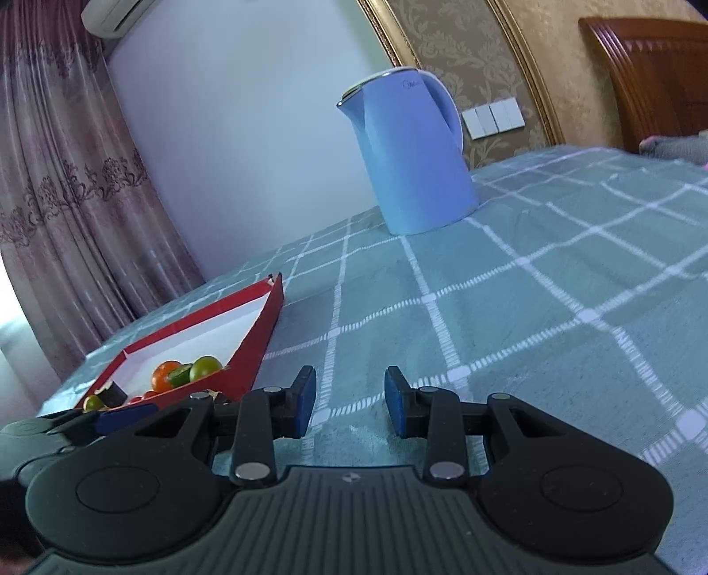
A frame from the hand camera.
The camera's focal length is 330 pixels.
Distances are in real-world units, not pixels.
[INFO] est. distance point (157, 49) to point (377, 212): 1375 mm
[INFO] farther object (point (559, 343) | point (526, 241)): Point (526, 241)
[INFO] depth at point (377, 212): 662 mm
